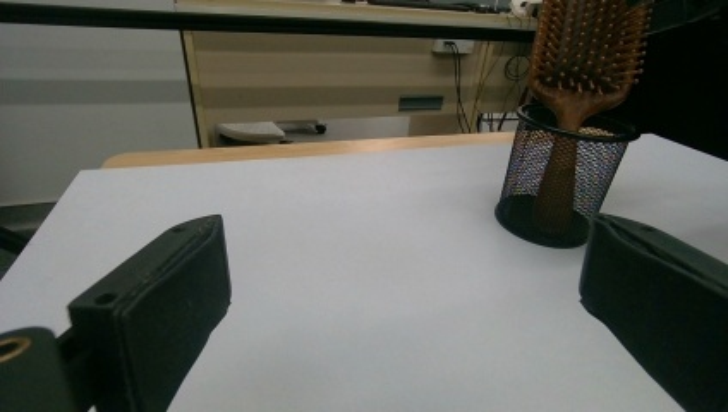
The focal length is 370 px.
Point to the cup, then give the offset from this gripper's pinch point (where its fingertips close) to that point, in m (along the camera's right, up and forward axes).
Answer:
(567, 175), offset (0.143, 0.029, 0.165)

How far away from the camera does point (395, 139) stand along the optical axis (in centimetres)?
55.2

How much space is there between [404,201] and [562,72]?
0.170 m

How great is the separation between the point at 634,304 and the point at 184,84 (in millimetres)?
1406

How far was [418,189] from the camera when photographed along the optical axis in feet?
1.245

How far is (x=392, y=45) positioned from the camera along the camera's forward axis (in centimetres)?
142.7

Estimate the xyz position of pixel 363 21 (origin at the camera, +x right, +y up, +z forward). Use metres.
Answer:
(0.001, 0.536, 1.079)

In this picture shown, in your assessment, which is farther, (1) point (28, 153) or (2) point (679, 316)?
(1) point (28, 153)

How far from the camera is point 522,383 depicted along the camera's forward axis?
0.634 feet

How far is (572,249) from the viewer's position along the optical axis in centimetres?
30.4

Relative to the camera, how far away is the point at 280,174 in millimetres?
388

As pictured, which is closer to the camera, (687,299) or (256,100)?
(687,299)

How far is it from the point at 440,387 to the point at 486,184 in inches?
10.22

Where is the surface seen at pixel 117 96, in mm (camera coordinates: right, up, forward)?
(-786, 347, 1183)

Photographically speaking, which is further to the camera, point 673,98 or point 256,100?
point 256,100

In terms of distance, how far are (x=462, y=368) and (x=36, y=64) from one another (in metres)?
1.418

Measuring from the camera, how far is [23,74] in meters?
1.072

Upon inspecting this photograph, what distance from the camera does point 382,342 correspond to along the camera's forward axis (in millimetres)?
211
